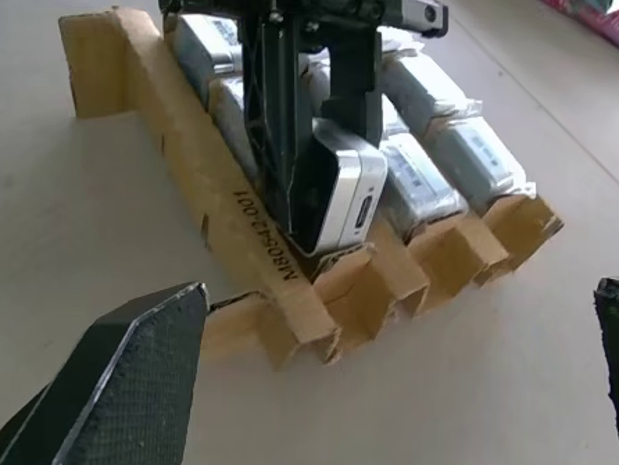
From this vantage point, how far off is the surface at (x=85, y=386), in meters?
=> Roughly 0.064 m from the viewpoint.
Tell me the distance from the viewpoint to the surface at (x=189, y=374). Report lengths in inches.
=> Its depth is about 3.6 in.
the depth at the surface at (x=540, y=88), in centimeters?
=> Maybe 39.6 cm.
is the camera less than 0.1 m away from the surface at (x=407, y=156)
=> no
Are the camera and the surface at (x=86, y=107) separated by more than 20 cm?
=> yes
